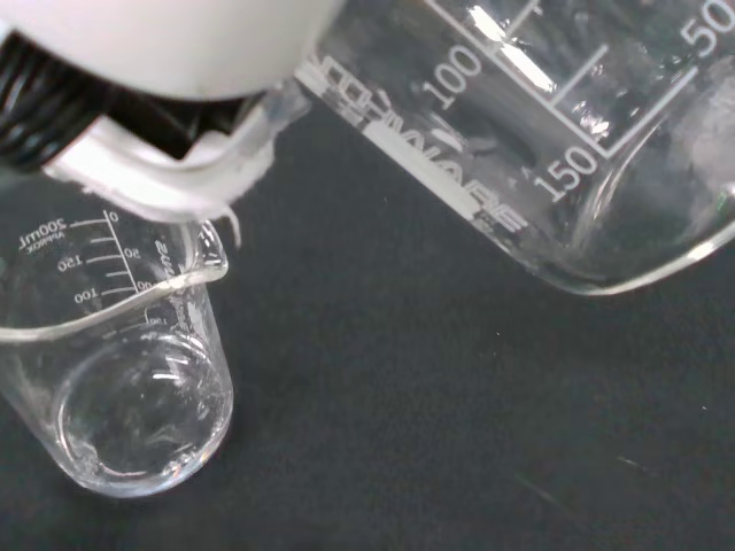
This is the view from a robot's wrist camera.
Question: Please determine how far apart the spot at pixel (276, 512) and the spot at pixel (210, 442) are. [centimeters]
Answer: ~3.5 centimeters

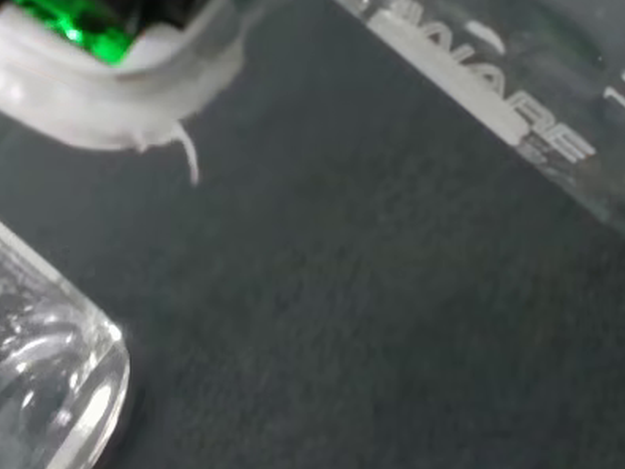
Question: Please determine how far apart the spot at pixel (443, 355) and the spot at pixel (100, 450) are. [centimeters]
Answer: ~7.6 centimeters

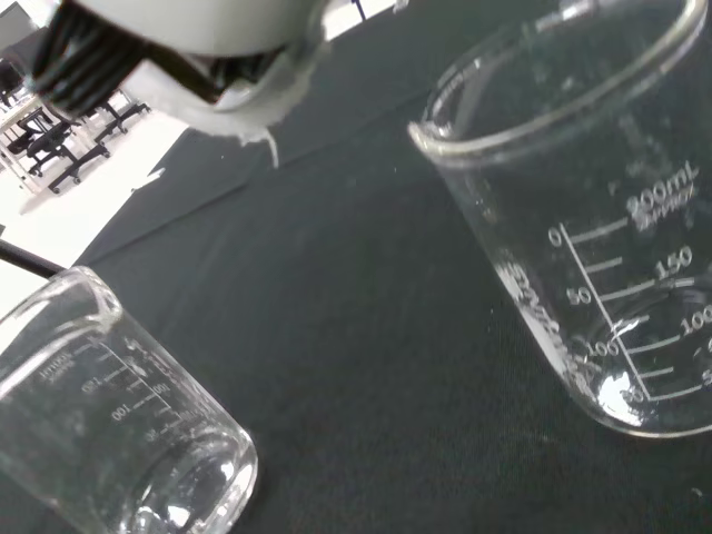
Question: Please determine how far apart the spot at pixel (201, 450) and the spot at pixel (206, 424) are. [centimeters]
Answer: ~1.0 centimeters

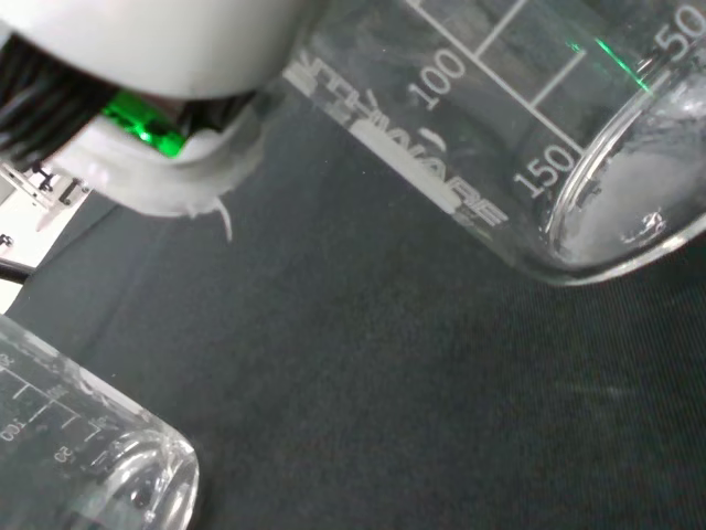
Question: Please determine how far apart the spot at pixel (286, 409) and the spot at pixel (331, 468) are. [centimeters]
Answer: ~3.3 centimeters

